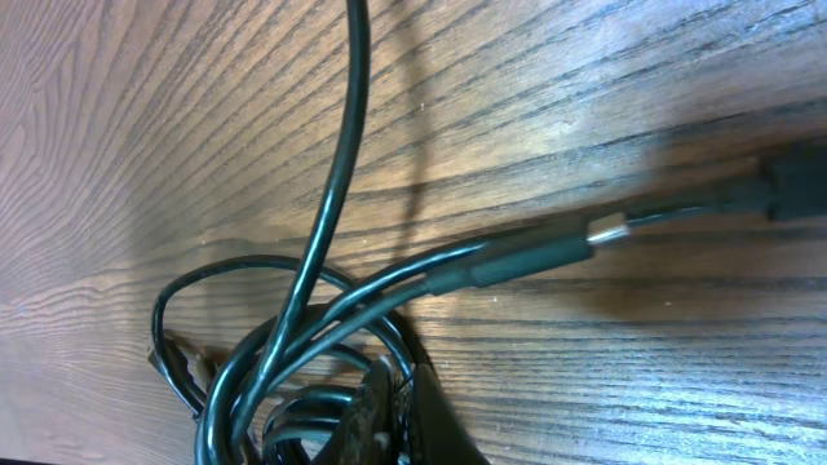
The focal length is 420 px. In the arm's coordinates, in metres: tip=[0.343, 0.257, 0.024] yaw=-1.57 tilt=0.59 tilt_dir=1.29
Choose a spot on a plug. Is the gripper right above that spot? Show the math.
Plug: pixel (607, 233)
Spot straight below the gripper: (472, 324)
Offset right in the picture ≈ 0.033 m
Offset up in the picture ≈ 0.034 m
Picture right, in the arm's axes = (cos(yaw), sin(yaw)) = (cos(-1.57), sin(-1.57)) = (0.001, -1.000)
Picture up, in the arm's axes = (-sin(yaw), cos(yaw)) = (1.000, 0.001)
Move = offset right × picture right + offset up × picture up = 0.033 × (0.001, -1.000) + 0.034 × (1.000, 0.001) = (0.034, -0.033) m
Goal = tip + move = (0.343, 0.257) + (0.034, -0.033) = (0.377, 0.224) m
Length of the move = √(0.034² + (-0.033)²) = 0.047 m
Lined up (within 0.02 m)? 0.047 ≥ 0.02, so no
